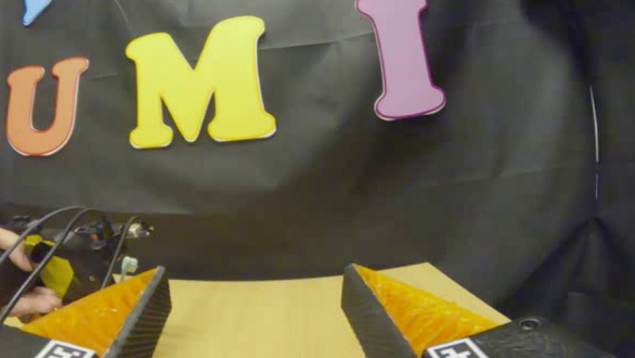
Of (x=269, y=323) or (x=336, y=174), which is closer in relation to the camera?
(x=269, y=323)

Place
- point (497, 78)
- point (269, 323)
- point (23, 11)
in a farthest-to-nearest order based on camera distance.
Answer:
point (23, 11) > point (497, 78) > point (269, 323)

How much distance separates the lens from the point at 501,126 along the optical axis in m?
0.655

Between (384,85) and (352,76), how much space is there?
6.8 centimetres

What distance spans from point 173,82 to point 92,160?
11.99 inches

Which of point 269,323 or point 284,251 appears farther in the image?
point 284,251

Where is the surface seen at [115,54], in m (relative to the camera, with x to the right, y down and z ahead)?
(-0.520, -0.351, 0.732)

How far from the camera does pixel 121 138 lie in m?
0.730

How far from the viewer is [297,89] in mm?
703

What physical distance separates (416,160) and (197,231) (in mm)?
492

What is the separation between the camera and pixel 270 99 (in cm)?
71.1

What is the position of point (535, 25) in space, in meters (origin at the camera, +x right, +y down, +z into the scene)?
(0.532, -0.357, 0.615)

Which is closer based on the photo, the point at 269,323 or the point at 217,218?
the point at 269,323

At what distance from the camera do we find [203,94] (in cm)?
72.2

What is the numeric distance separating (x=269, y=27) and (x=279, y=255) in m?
0.574

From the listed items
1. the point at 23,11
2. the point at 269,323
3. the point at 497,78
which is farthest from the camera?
the point at 23,11

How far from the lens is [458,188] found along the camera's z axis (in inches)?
26.99

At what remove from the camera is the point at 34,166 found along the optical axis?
28.45 inches

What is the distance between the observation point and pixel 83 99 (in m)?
0.732

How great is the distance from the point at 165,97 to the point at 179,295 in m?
0.501

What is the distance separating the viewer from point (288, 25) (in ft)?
2.309

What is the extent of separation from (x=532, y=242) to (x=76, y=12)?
141.1 cm

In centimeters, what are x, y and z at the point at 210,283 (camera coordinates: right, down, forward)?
(-21.1, 25.7, 67.7)
